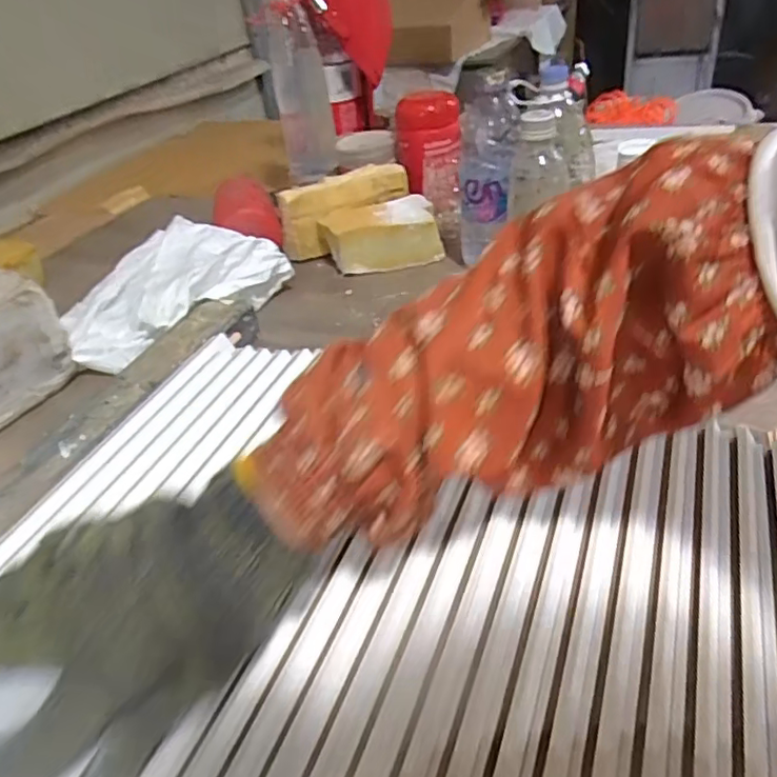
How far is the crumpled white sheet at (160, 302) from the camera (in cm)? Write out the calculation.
Opposite edges: (70, 351), (285, 254)
True size ≈ 24.3 cm
Apparent size = √((285 − 70)² + (351 − 254)²) = 236 px
Focal length ≈ 630 px
Depth = focal length × true size ÷ apparent size = 630 × 24.3 ÷ 236 = 64.9 cm
